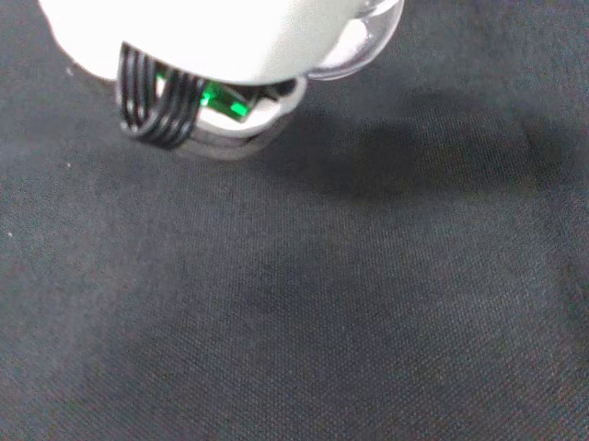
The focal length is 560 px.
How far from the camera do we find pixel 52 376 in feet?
0.394

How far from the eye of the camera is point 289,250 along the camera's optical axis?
132 millimetres

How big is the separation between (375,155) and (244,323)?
57 mm

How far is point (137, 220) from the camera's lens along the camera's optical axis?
0.144m

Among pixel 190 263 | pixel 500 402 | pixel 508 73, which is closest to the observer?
pixel 500 402

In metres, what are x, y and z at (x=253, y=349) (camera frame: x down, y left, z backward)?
(0.027, 0.009, -0.118)

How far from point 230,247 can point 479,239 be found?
2.27 inches

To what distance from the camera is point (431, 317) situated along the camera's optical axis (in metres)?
0.117

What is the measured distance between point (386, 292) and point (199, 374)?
1.69 inches

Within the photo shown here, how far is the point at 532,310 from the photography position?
0.115m

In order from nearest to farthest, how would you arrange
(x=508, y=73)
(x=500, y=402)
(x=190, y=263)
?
1. (x=500, y=402)
2. (x=190, y=263)
3. (x=508, y=73)

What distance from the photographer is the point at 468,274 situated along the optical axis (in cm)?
12.2

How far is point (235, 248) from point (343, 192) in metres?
0.031

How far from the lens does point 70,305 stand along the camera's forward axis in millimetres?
131

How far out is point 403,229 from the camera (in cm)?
13.2

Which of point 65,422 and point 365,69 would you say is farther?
point 365,69

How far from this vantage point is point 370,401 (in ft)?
0.355

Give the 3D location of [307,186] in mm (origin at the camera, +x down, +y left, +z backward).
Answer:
(-9, -3, -143)

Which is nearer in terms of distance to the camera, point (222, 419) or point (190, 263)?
point (222, 419)

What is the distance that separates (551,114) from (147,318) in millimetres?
114

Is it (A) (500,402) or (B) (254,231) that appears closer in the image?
(A) (500,402)

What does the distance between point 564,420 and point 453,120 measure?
0.080m

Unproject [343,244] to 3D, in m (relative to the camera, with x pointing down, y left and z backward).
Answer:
(0.006, -0.011, -0.131)
